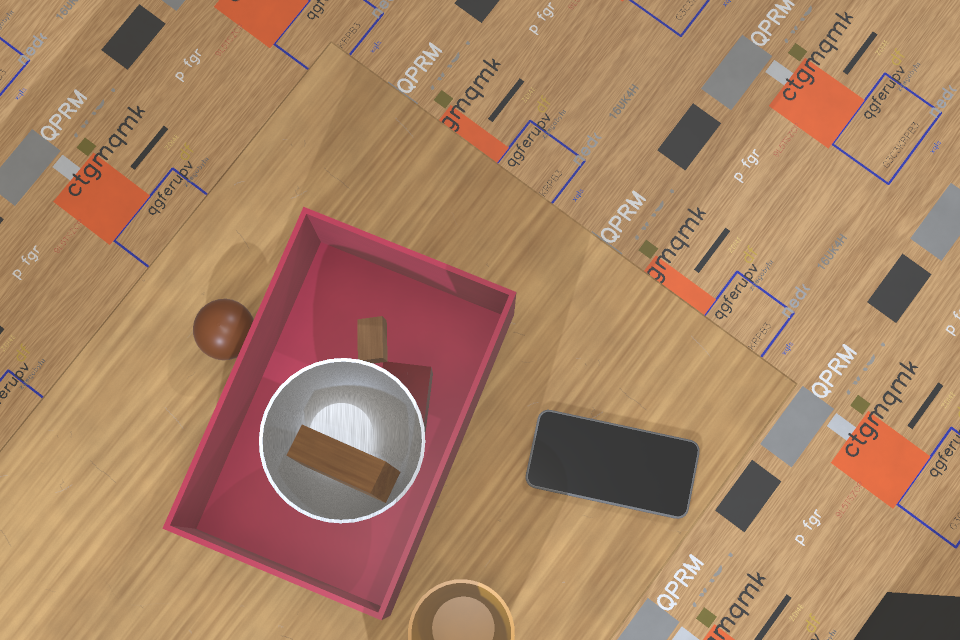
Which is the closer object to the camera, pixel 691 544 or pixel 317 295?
pixel 317 295

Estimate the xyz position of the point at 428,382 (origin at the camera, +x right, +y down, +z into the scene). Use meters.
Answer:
(-0.046, 0.056, 1.361)

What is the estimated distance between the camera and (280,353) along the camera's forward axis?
4.641ft

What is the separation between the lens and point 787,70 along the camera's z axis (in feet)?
7.569

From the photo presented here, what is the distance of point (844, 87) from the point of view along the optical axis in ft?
7.554

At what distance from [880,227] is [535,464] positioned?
1.068 m

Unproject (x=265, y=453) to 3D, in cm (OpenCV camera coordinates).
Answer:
(-18.4, 11.4, 129.8)

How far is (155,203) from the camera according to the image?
2.279 m

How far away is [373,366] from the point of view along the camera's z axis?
1300 millimetres

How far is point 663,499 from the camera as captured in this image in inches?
54.56

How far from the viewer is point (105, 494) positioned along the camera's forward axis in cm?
139.7

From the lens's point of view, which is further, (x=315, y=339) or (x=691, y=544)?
(x=691, y=544)

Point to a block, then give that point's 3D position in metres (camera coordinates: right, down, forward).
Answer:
(343, 463), at (-0.116, 0.122, 1.284)

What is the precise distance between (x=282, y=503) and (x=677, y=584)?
0.943m

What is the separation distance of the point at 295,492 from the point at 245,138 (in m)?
1.085

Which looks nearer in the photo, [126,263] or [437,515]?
[437,515]

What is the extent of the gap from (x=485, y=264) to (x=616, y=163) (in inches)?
35.32

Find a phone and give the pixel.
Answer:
(612,464)

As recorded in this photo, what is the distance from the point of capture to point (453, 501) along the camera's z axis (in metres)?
1.395
